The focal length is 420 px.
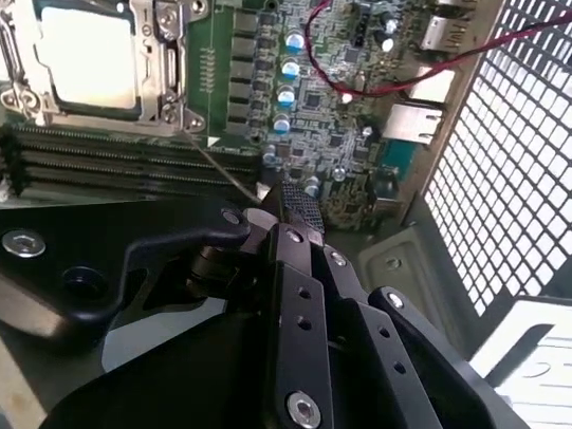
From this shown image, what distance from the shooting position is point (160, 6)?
0.593 feet

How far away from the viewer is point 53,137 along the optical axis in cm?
22.1

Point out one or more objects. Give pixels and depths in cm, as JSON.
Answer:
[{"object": "cpu", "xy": [91, 52], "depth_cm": 18.8}]

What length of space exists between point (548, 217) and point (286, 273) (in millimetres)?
82

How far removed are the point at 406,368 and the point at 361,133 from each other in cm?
15.3

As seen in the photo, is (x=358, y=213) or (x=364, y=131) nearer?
(x=364, y=131)

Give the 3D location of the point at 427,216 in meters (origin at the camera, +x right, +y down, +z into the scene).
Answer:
(0.068, 0.001, 0.202)

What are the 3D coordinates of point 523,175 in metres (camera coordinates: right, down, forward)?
(0.076, -0.012, 0.136)

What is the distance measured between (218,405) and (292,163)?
0.593ft

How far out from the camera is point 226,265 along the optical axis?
0.11 meters

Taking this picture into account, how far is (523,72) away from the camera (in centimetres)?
14.2

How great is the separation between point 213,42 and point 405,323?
152 mm

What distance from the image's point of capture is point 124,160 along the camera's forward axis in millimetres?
231

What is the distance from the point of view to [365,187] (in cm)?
24.6

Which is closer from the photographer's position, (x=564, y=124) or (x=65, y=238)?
(x=65, y=238)

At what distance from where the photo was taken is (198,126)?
0.22 metres

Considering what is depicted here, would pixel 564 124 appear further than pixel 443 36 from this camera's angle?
No

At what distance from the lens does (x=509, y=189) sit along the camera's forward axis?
0.14 metres
